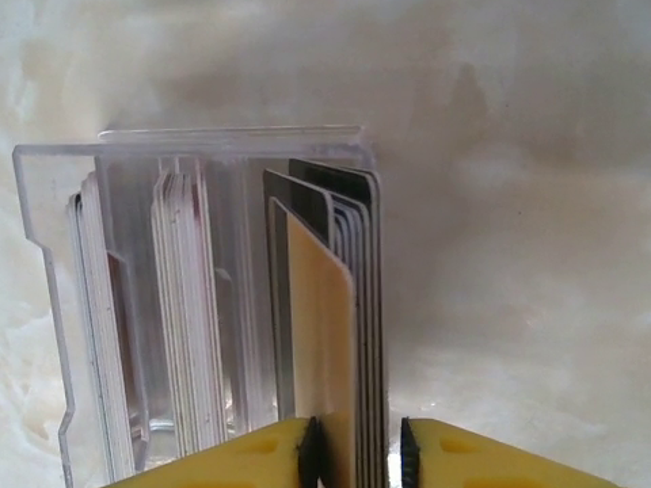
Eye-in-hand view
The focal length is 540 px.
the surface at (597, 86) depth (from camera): 0.122 m
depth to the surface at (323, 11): 0.144 m
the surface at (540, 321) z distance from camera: 0.139 m
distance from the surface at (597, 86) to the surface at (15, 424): 0.254 m
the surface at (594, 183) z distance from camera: 0.127 m
